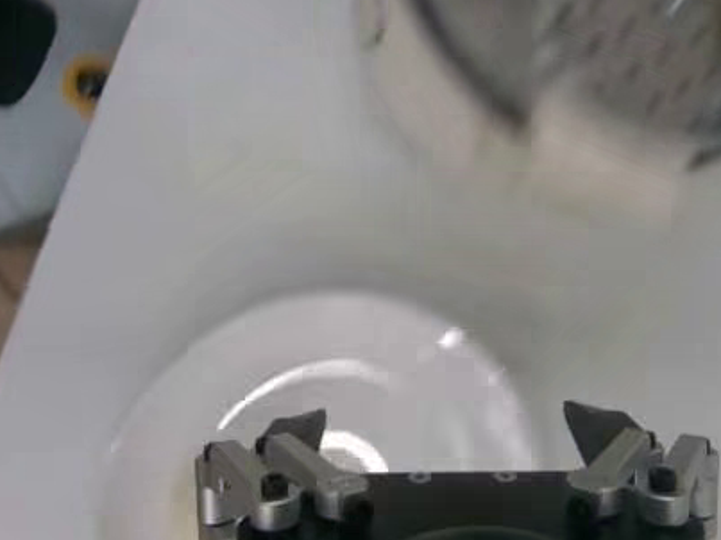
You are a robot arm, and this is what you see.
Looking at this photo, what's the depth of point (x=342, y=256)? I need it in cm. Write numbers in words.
forty-four centimetres

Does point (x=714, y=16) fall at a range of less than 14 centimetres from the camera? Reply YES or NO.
NO

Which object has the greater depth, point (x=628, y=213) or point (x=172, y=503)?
point (x=172, y=503)

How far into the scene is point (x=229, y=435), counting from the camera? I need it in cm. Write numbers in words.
forty-two centimetres

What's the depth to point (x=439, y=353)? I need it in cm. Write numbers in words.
forty-three centimetres

